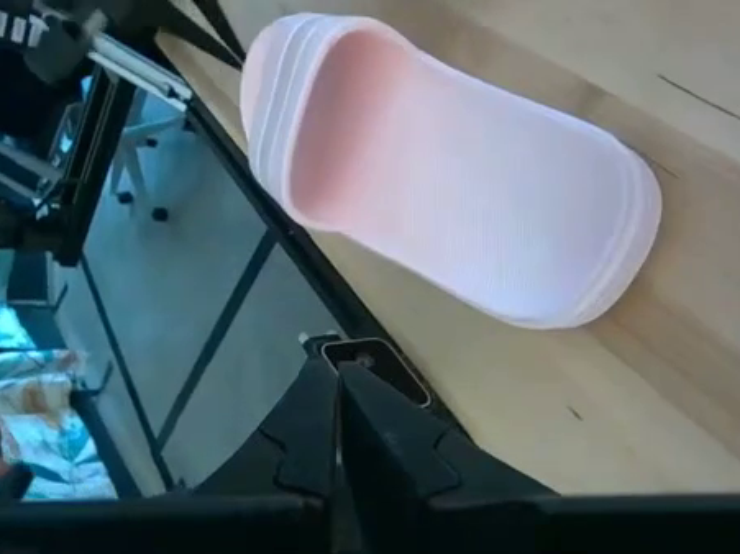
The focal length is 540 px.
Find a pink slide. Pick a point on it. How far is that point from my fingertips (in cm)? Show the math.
Where the fingertips would meet: pixel (349, 385), depth ≈ 10.9 cm
Pink slide: pixel (414, 161), depth ≈ 23.6 cm
Ahead = object depth - fingertip depth = 23.6 - 10.9 = 12.7 cm
Right of the fingertips ≈ 4.1 cm
Down from the fingertips ≈ -7.7 cm
Total distance = √(ahead² + right² + down²) = √(12.7² + 4.1² + (-7.7)²) = 15.4 cm
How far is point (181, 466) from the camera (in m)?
2.02
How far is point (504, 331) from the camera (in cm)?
22.8
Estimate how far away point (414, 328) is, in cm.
26.3
